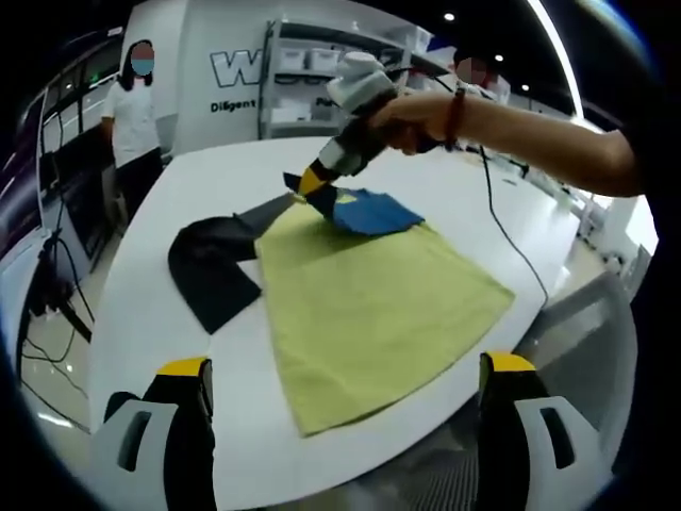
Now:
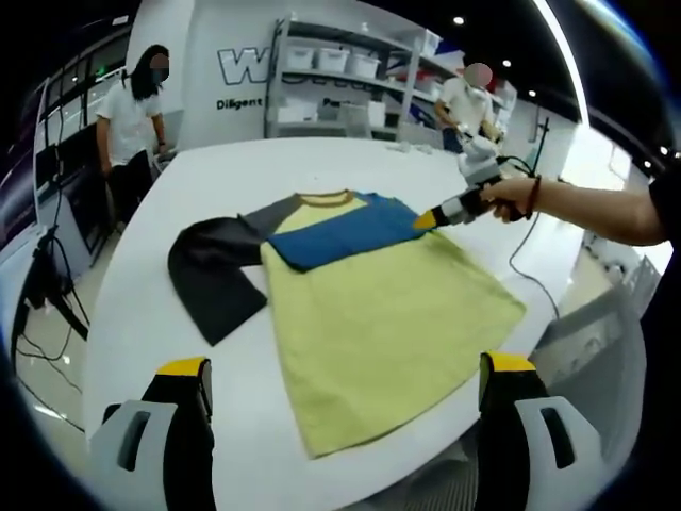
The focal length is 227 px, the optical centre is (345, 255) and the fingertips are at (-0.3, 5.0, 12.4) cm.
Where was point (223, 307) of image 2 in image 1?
[220, 299]
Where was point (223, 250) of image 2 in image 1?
[220, 247]
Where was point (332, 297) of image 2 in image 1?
[324, 286]
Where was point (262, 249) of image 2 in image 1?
[256, 244]
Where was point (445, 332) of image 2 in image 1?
[432, 317]
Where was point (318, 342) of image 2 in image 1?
[309, 327]
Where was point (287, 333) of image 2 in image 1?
[281, 320]
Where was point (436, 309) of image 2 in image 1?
[423, 296]
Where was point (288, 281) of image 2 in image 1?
[282, 273]
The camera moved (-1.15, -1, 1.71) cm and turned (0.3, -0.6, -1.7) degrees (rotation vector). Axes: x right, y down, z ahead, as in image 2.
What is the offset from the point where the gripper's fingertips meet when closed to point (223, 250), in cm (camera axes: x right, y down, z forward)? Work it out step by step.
Same point in image 1: (220, 247)
Lens distortion: too large to triangulate
Estimated depth ≈ 28.7 cm
Right of the camera ≈ -17.1 cm
Down from the camera ≈ -0.6 cm
From the fingertips = (right, down, depth) - fingertips = (-17.1, -0.6, 28.7) - (-0.3, 5.0, 12.4) = (-16.8, -5.6, 16.3) cm
Would closing now pinch that exact spot? no
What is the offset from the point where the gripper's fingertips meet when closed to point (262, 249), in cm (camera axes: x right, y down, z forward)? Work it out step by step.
Same point in image 1: (256, 244)
Lens distortion: small
Without the rotation = (256, 244) rotated by (-0.3, 0.6, 1.7) degrees = (259, 243)
Disparity in y = 243 - 249 = -6 px, too small to triangulate
Estimated depth ≈ 30.5 cm
Right of the camera ≈ -11.8 cm
Down from the camera ≈ -0.8 cm
From the fingertips = (right, down, depth) - fingertips = (-11.8, -0.8, 30.5) - (-0.3, 5.0, 12.4) = (-11.5, -5.8, 18.1) cm
Would closing now pinch that exact spot? no
